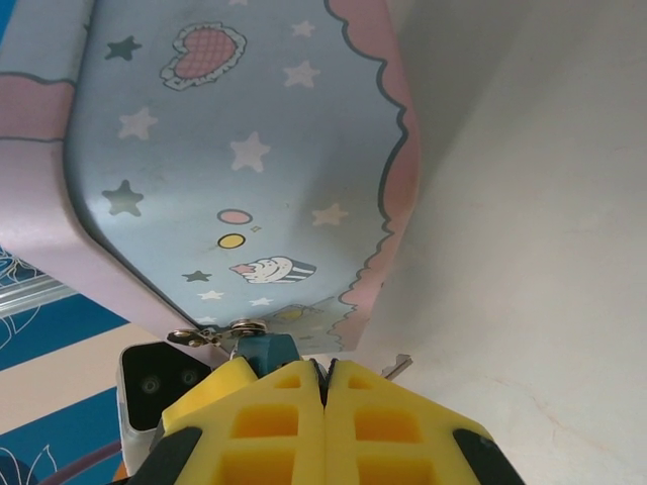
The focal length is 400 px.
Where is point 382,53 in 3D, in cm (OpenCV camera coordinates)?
(1.1, -3.3, 6.9)

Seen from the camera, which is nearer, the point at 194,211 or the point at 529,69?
the point at 194,211

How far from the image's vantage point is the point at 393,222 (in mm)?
78

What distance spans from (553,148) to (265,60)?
10.1 cm

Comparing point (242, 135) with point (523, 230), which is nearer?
point (242, 135)

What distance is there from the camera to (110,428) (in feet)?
2.253

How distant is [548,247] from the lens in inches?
5.38

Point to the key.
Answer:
(398, 362)

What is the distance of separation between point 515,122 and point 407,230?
3.38 inches

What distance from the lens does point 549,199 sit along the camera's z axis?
0.131m

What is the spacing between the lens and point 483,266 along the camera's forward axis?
0.167 metres

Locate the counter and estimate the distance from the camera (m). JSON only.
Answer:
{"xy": [526, 253], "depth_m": 0.146}

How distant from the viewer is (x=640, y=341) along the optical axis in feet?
0.389

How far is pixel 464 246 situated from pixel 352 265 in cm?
10.1

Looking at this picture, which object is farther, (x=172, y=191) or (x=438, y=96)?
(x=438, y=96)

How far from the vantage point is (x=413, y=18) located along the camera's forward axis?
0.520 ft

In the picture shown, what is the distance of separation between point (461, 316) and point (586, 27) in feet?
0.418

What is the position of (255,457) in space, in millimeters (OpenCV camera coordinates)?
(-10, 32, 59)

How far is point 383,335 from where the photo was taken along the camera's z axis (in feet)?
0.900
